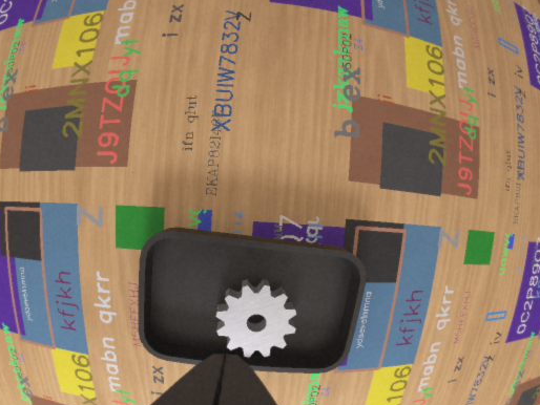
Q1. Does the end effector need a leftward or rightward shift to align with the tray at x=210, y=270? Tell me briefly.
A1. Left for the tray.

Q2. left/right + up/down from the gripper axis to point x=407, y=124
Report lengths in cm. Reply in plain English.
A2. 13.2 cm right and 13.3 cm up to line up with point x=407, y=124.

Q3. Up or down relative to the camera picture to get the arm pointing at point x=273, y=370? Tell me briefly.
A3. Go down to aim at point x=273, y=370.

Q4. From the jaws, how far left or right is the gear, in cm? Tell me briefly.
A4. Roughly 1.8 cm right for the gear.

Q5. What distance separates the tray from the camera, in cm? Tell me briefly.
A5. I'd say 21.2 cm.

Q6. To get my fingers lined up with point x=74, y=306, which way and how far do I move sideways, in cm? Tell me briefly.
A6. Estimate: 13.4 cm left.

